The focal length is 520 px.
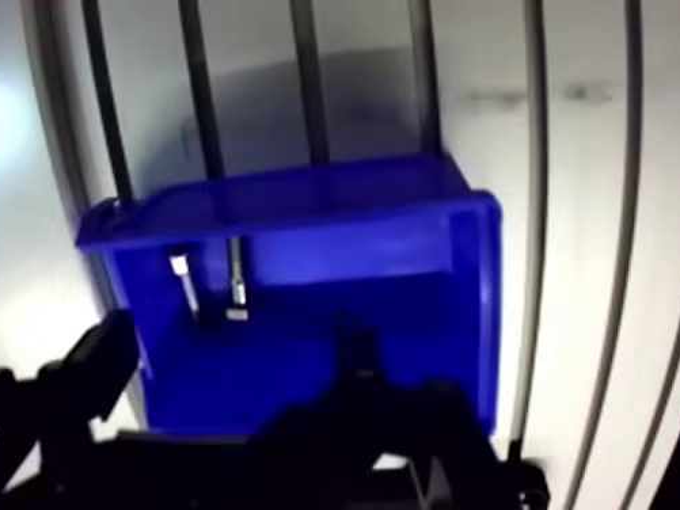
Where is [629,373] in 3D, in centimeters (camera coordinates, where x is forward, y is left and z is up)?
(26.8, -17.2, -6.9)

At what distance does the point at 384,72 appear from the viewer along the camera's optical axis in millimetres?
213

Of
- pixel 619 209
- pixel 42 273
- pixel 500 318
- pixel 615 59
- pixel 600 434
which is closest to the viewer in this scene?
pixel 500 318

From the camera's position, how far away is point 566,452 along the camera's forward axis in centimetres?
29.5

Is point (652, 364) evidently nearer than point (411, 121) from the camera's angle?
No

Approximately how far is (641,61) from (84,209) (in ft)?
0.929

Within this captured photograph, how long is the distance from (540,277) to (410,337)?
7.5 cm

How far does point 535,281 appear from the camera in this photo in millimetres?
253

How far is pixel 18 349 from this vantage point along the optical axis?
27.7 cm

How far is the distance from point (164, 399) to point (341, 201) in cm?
12.9

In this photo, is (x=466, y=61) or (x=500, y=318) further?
(x=466, y=61)

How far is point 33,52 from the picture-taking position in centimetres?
20.4

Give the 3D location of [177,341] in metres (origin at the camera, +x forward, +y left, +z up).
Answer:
(0.251, 0.082, -0.043)

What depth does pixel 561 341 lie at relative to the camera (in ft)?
0.857

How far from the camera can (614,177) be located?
0.731 feet

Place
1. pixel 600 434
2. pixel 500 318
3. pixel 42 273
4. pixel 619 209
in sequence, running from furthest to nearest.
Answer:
1. pixel 600 434
2. pixel 42 273
3. pixel 619 209
4. pixel 500 318

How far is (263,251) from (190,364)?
6.6 cm

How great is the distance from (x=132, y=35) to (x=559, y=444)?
33.2 centimetres

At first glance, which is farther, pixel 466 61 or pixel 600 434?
pixel 600 434

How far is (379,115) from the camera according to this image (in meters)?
0.221

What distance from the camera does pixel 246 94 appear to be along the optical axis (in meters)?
0.221

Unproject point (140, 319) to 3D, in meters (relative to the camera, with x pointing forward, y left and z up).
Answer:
(0.234, 0.095, -0.030)

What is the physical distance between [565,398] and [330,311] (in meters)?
0.150
